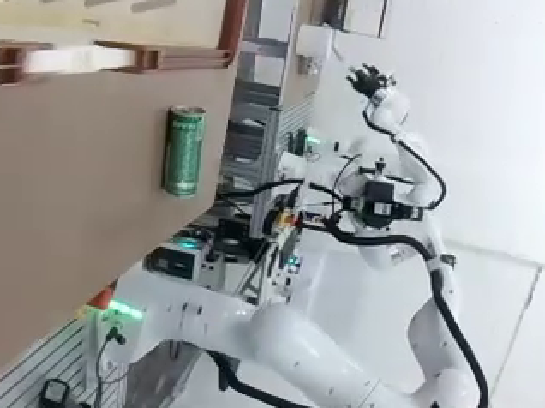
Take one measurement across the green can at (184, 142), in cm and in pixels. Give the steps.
True span: about 13.8 cm
Edges: (179, 196), (189, 106)
Span in the image = sqrt((189 - 179)^2 + (196 - 106)^2) = 91 px
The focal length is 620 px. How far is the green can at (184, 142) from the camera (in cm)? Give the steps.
Depth = focal length * true span / span in the image = 620 * 13.8 / 91 = 94.0 cm
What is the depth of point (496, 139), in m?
4.021
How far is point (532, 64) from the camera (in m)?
3.766
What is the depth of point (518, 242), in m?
4.221
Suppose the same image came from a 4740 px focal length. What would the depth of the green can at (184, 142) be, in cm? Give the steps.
Depth = focal length * true span / span in the image = 4740 * 13.8 / 91 = 718.8 cm
